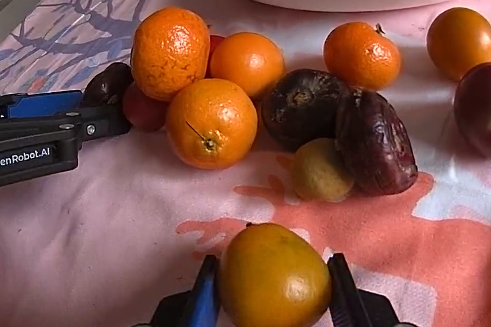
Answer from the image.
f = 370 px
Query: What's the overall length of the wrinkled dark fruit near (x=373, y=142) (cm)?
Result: About 4.0 cm
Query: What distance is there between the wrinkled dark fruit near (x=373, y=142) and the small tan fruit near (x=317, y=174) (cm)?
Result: About 2.6 cm
